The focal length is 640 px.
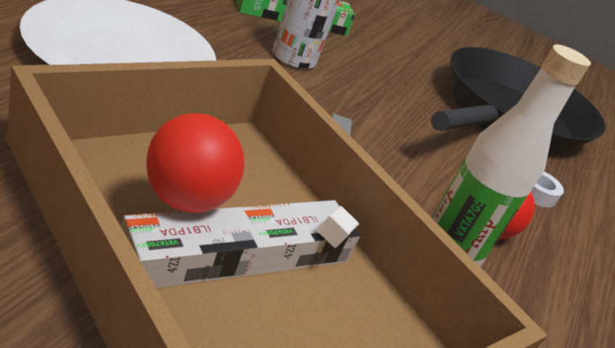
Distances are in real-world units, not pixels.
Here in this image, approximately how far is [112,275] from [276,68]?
32.1 cm

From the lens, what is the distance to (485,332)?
493 millimetres

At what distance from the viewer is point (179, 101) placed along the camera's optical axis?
0.623m

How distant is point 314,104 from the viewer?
0.625 meters

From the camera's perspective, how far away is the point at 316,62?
33.64 inches

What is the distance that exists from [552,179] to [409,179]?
20.0 centimetres

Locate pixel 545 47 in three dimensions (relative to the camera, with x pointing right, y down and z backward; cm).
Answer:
(47.1, -25.0, -127.4)

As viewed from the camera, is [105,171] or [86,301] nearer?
[86,301]

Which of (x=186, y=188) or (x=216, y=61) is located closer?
(x=186, y=188)

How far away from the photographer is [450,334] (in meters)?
0.521

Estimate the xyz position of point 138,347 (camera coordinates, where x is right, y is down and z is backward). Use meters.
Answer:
(-0.102, 0.104, -0.387)

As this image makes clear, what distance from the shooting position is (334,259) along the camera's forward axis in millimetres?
557

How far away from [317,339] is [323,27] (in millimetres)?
448

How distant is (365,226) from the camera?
583mm

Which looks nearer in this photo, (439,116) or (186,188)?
(186,188)

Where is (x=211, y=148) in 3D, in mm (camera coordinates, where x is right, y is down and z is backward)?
(-70, -19, -467)

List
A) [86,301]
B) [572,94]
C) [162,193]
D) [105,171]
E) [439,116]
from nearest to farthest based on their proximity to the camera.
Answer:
[86,301]
[162,193]
[105,171]
[439,116]
[572,94]

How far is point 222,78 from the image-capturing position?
636 millimetres

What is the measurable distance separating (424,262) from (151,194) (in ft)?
0.786

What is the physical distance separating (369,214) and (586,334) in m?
0.236

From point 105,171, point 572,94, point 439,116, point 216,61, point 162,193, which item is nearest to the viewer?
point 162,193

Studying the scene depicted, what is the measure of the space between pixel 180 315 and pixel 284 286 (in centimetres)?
9.3

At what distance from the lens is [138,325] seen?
38.2 cm
